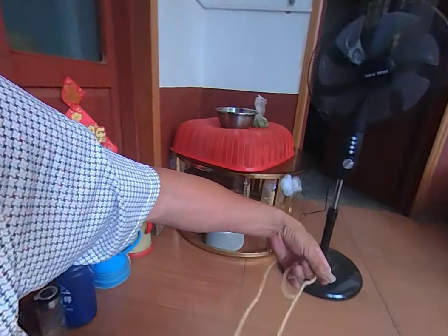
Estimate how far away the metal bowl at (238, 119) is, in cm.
135.7
